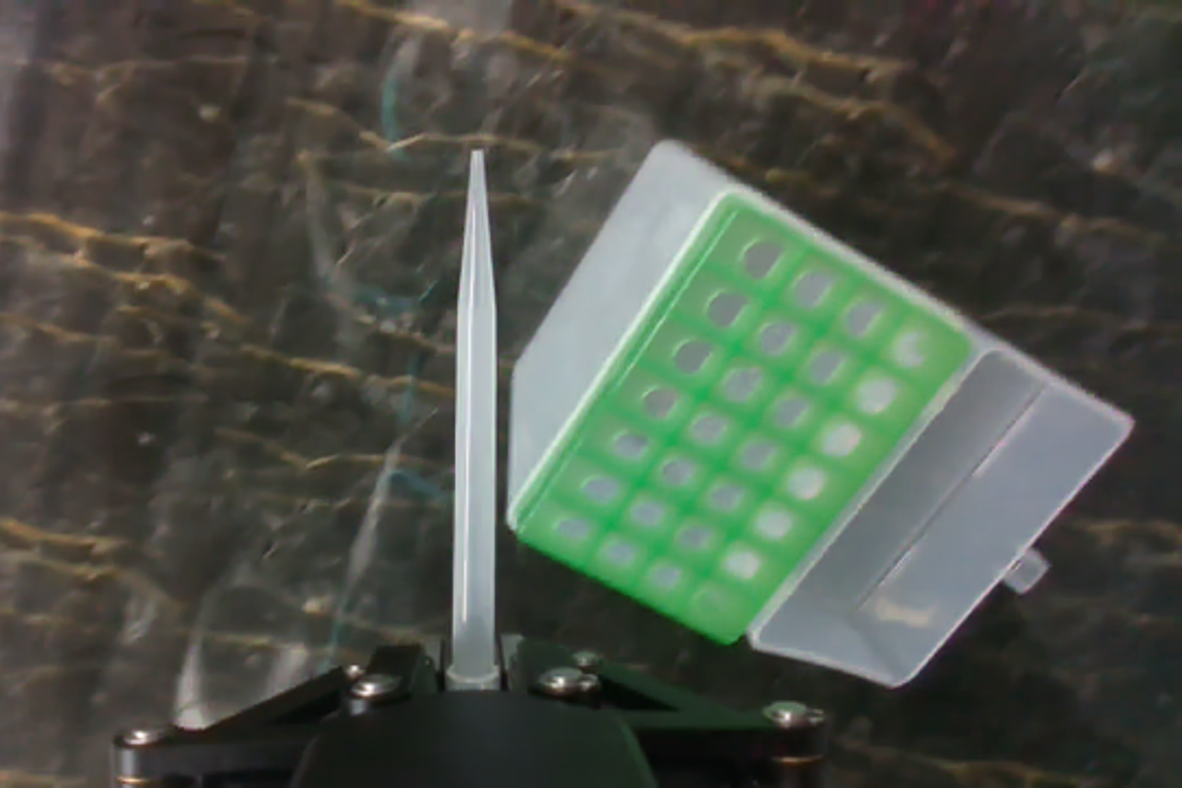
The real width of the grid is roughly 8 centimeters.
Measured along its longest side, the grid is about 12 centimeters.
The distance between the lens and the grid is 29 centimeters.
